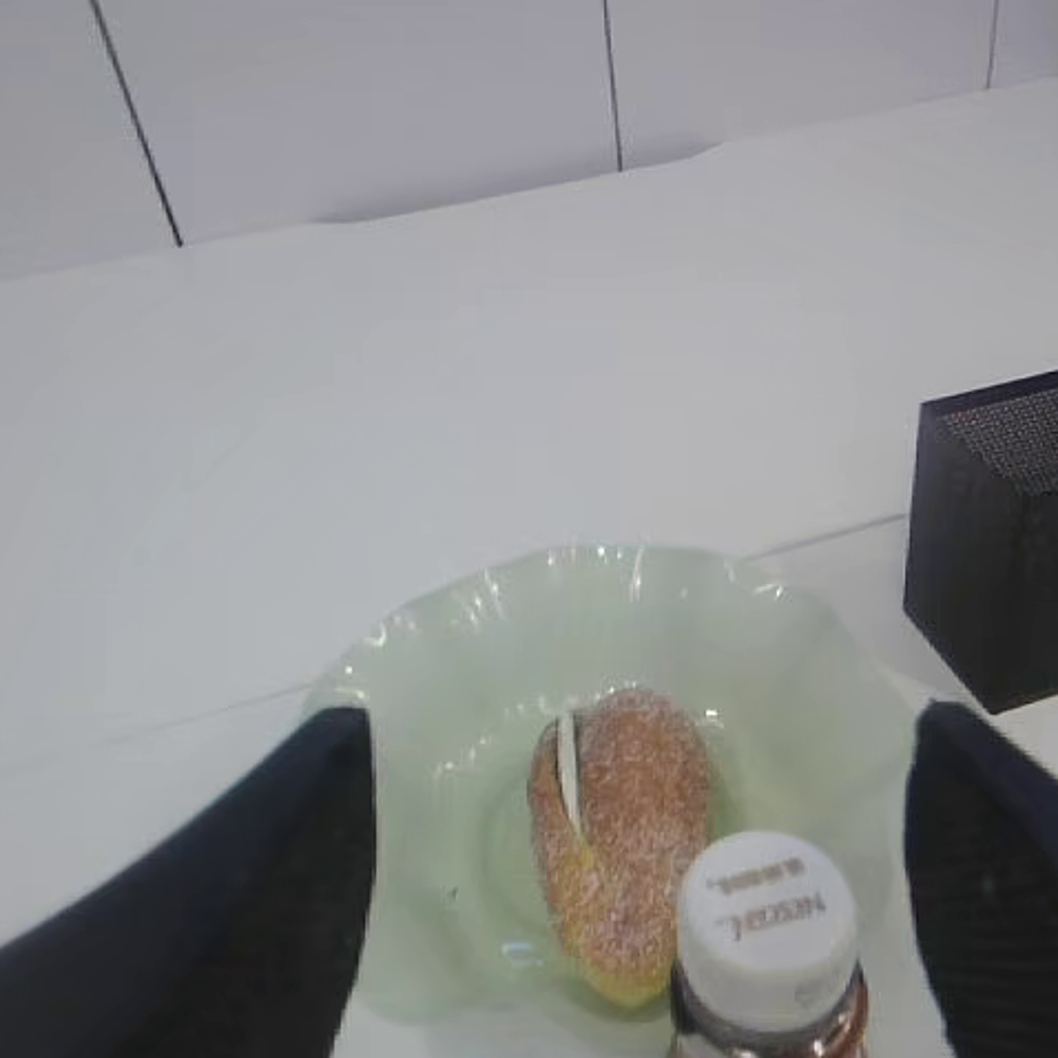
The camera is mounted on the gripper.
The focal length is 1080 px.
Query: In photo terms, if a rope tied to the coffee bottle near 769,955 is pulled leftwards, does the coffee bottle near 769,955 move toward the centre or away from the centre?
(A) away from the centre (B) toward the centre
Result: (B) toward the centre
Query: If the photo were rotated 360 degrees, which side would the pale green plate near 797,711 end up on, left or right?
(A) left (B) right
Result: (B) right
